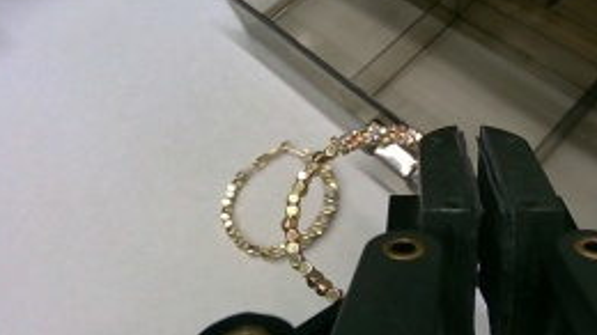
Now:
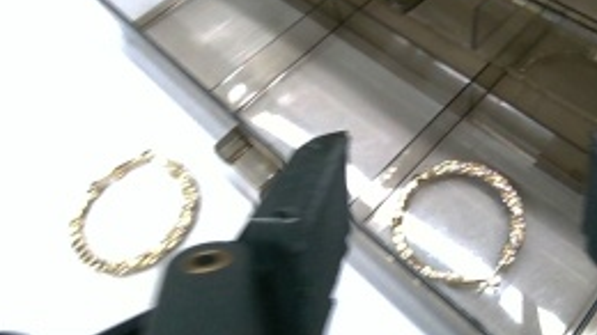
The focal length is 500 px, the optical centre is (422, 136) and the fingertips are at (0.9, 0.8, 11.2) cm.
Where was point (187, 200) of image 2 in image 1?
[328, 189]
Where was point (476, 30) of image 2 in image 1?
out of view
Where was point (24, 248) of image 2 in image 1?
[183, 234]
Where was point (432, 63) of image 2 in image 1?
[561, 54]
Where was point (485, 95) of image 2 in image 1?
out of view
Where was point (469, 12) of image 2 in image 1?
out of view
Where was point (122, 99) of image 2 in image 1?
[253, 94]
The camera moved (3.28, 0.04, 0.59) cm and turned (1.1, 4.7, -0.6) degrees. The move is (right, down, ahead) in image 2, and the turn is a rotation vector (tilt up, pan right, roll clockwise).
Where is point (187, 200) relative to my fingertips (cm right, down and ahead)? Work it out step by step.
Match in image 1: (328, 189)
Lens distortion: small
Corrected for the turn = (328, 189) rotated by (-1.1, -4.7, 0.6) degrees = (284, 199)
Shift in x = 284 - 187 = 97 px
Pixels from centre = 284 - 422 = -138 px
Depth = (focal length * move right - pixels from centre * move ahead) / shift = (500 * 3.28 - (-138) * 0.59) / 97 = (1640 - (-81.42)) / 97 = 1721.42 / 97 = 17.7 cm
Right of the camera = (x - centre x) * depth / focal length = (187 - 422) * 17.7 / 500 = -8.3 cm
Down from the camera = (y - centre y) * depth / focal length = (200 - 136) * 17.7 / 500 = 2.3 cm
From the fingertips = (right, down, depth) - fingertips = (-8.3, 2.3, 17.7) - (0.9, 0.8, 11.2) = (-9.2, 1.5, 6.5) cm
Would the fingertips close on that exact spot? no
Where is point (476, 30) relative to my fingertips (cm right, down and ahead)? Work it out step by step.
Match in image 1: out of view, so can't triangulate
Depth by eye ~ 15.2 cm
Right of the camera = (x - centre x) * depth / focal length = (476 - 422) * 15.2 / 500 = 1.6 cm
Down from the camera = (y - centre y) * depth / focal length = (30 - 136) * 15.2 / 500 = -3.2 cm
From the fingertips = (right, down, depth) - fingertips = (1.6, -3.2, 15.2) - (0.9, 0.8, 11.2) = (0.7, -4.0, 4.0) cm
Would the fingertips close on that exact spot? no
